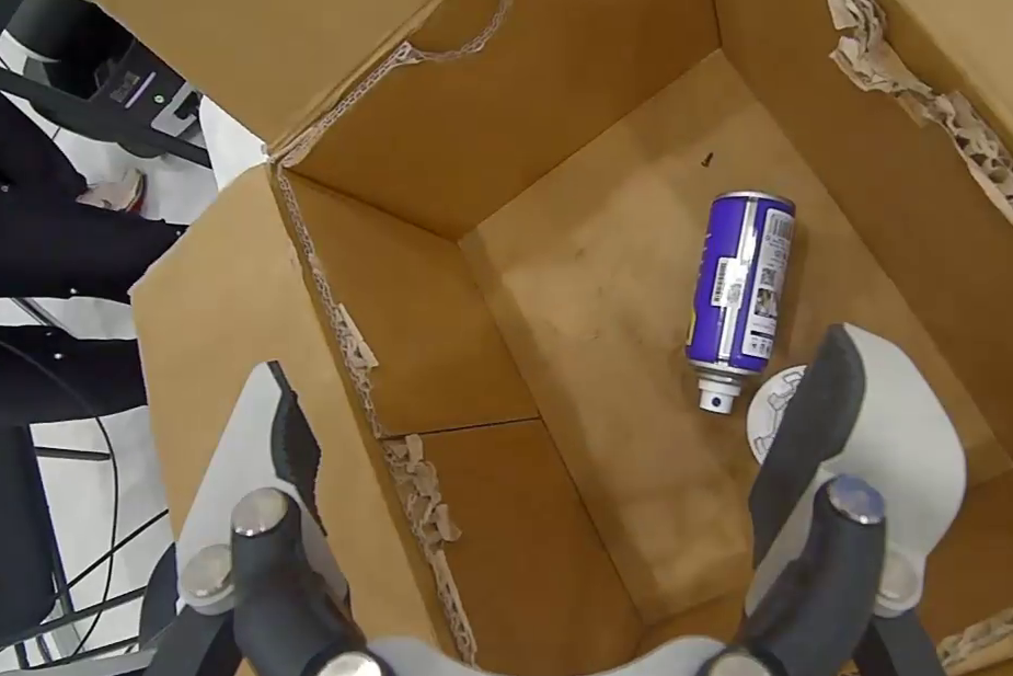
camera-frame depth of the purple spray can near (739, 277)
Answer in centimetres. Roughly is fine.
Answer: 27 cm
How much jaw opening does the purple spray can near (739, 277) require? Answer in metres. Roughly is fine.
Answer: 0.04 m
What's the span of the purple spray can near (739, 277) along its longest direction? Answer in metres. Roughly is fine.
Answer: 0.12 m
